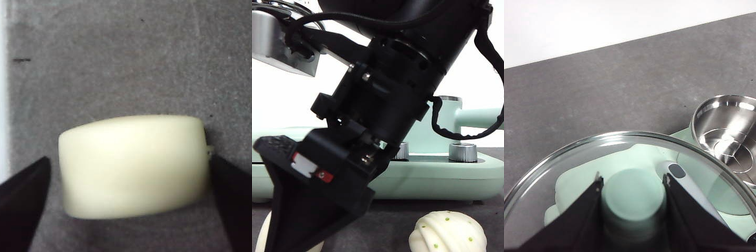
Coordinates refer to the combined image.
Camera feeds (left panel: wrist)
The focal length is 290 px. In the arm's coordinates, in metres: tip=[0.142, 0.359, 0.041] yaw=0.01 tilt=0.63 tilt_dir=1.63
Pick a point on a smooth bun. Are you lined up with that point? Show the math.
Smooth bun: pixel (132, 164)
Where the gripper would land if lowered vertically: (132, 165)
Gap right in the picture: about 0.000 m
Gap up in the picture: about 0.000 m
Picture right, in the arm's axes = (cos(yaw), sin(yaw)) = (cos(0.01), sin(0.01)) = (1.000, 0.010)
Picture up, in the arm's axes = (-sin(yaw), cos(yaw)) = (-0.010, 1.000)
Move = gap right * picture right + gap up * picture up = 0.000 * (1.000, 0.010) + 0.000 * (-0.010, 1.000) = (0.000, 0.000) m
Target = tip + move = (0.142, 0.359) + (0.000, 0.000) = (0.142, 0.359) m
Distance to move = sqrt(0.000^2 + 0.000^2) = 0.000 m
Lined up (within 0.02 m)? 0.000 < 0.02, so yes
